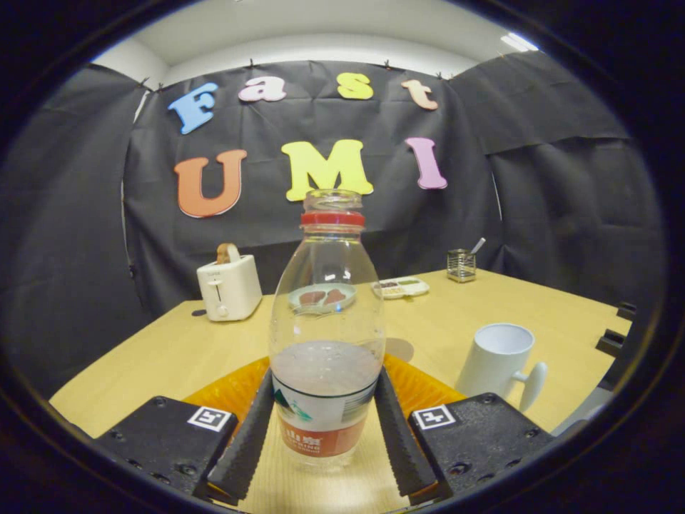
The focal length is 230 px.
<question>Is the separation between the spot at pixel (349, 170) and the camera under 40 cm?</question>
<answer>no</answer>
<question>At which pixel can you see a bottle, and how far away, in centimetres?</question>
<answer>(325, 335), 9.3 cm</answer>
